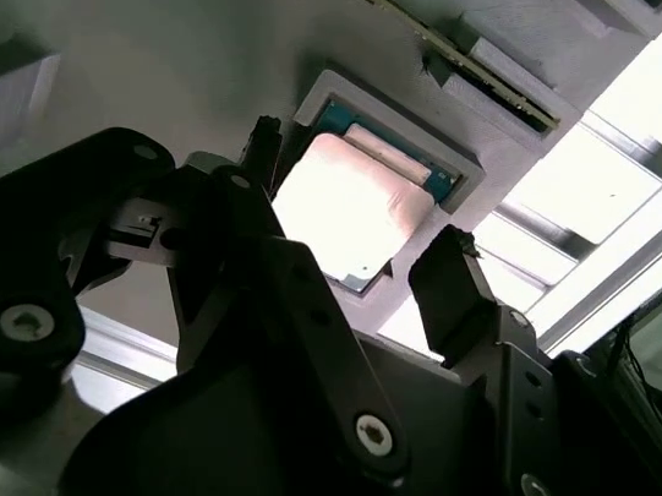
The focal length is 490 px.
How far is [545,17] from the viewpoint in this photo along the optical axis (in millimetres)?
131

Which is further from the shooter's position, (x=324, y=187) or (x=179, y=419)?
(x=324, y=187)

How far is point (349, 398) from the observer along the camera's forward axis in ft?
0.22

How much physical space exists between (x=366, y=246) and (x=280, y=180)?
0.114 feet

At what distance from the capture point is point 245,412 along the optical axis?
0.221ft

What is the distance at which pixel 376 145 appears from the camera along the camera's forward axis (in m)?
0.14

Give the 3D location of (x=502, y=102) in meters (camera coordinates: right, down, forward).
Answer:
(0.044, -0.037, 0.124)

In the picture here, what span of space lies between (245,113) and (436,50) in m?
0.06

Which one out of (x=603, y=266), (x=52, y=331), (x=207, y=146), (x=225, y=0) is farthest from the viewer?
(x=603, y=266)

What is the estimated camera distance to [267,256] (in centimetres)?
8.7

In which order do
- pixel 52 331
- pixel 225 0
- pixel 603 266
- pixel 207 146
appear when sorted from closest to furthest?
pixel 52 331 → pixel 225 0 → pixel 207 146 → pixel 603 266

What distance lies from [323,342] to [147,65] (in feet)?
0.36

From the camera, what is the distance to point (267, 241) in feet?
0.30

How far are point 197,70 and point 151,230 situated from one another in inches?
2.45

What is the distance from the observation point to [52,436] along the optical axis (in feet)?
0.19

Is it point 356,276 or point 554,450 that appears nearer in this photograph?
point 554,450

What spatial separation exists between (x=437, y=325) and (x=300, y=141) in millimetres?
68

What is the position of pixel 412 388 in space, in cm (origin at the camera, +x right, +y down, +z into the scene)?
(1.4, 2.4, 8.3)

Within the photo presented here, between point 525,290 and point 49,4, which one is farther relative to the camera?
point 525,290

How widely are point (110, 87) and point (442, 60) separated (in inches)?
3.88

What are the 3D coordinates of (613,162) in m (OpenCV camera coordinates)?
(0.095, -0.029, 0.162)

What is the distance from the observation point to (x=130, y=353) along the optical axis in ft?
0.72

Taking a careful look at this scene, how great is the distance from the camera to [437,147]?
141mm
